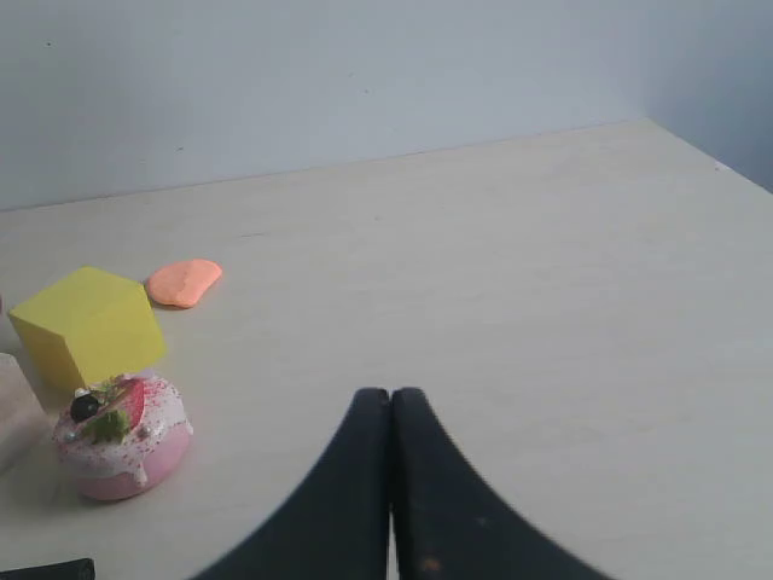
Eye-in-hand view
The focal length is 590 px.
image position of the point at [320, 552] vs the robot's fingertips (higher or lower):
Lower
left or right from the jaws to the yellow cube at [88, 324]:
Left
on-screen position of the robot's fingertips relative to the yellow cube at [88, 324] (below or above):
Below
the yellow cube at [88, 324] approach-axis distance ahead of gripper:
23.5 cm
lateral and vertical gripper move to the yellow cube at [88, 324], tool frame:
Left by 18.1 cm, down by 8.9 cm
